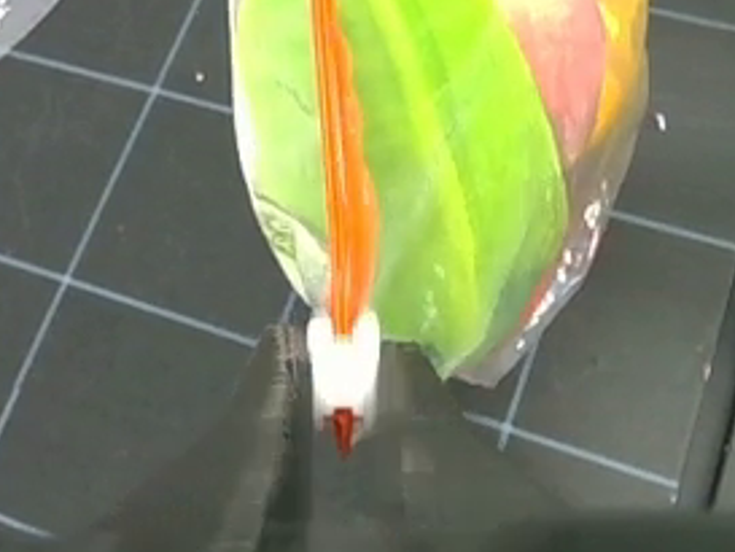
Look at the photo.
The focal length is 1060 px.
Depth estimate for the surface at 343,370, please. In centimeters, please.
13 cm
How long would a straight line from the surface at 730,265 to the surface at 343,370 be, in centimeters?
35 cm
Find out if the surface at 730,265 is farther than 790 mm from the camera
nope
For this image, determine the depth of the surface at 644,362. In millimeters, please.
436 mm
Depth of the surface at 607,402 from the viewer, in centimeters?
43 cm
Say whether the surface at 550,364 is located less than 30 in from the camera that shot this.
yep
